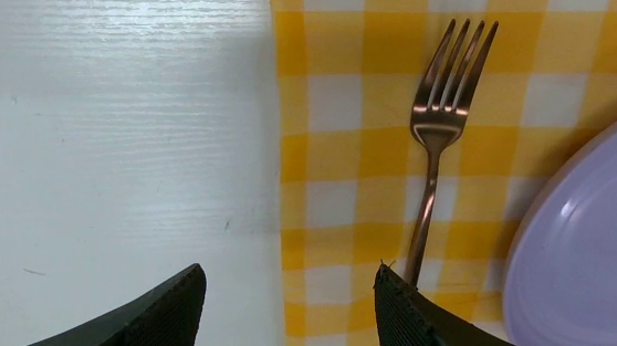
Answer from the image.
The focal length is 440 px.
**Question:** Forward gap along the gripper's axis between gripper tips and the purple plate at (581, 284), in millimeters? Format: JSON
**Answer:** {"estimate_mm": 51}

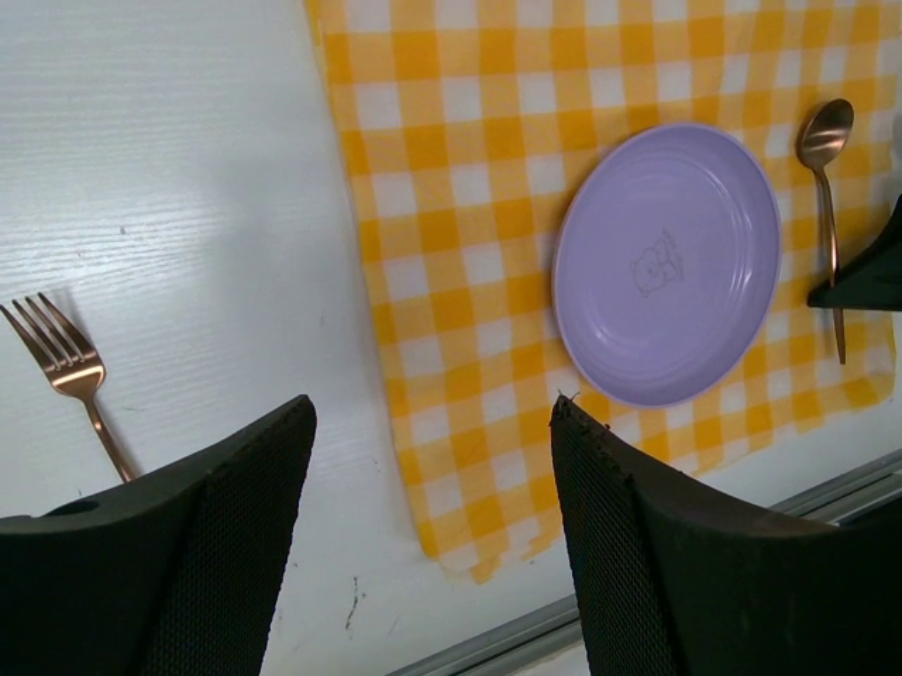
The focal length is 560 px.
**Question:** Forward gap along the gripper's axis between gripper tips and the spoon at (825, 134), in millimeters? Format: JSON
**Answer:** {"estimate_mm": 315}

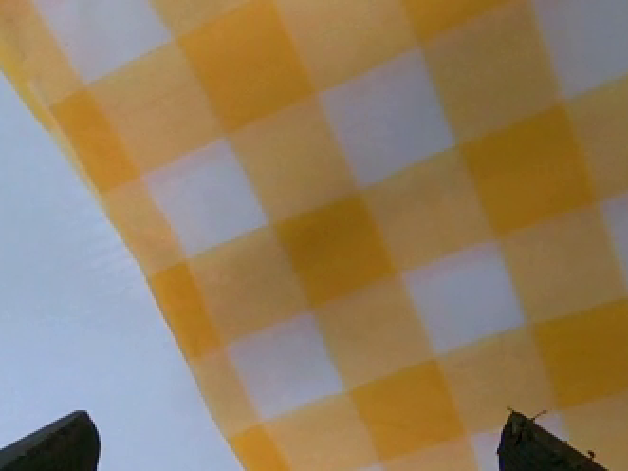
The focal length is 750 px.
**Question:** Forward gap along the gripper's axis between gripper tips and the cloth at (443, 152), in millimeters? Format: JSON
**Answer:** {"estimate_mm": 67}

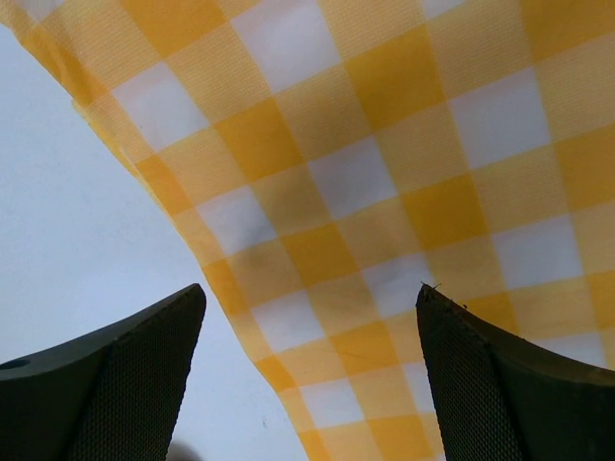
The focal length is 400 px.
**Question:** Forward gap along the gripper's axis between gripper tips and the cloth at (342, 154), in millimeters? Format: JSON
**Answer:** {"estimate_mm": 33}

